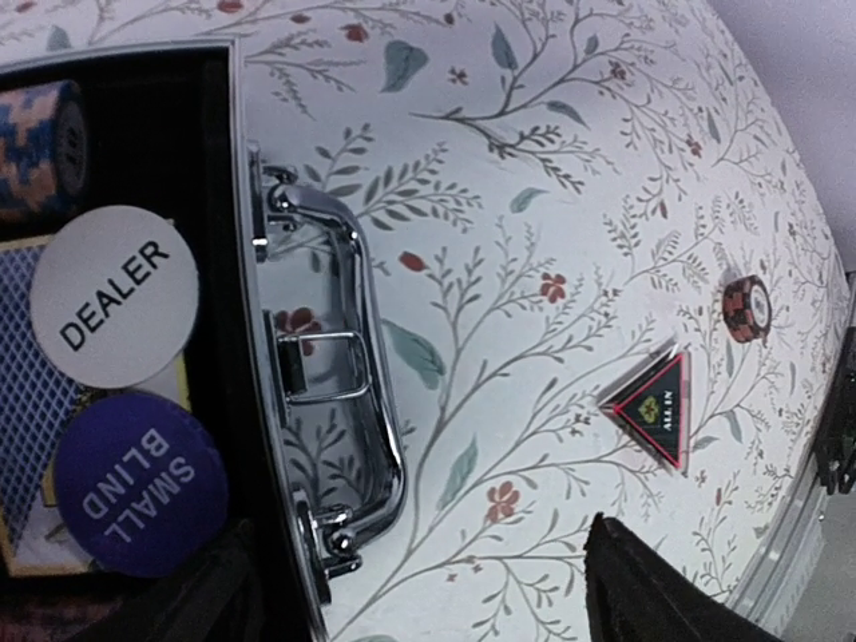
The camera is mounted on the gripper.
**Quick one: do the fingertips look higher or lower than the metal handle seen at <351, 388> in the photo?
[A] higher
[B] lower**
[B] lower

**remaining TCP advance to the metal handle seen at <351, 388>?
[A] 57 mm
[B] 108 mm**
[A] 57 mm

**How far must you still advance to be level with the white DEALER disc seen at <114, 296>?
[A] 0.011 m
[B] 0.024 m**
[B] 0.024 m

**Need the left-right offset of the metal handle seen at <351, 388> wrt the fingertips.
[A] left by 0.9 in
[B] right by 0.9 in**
[A] left by 0.9 in

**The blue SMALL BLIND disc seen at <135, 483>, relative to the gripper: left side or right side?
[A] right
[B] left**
[B] left

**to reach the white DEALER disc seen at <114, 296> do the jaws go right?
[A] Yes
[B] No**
[B] No

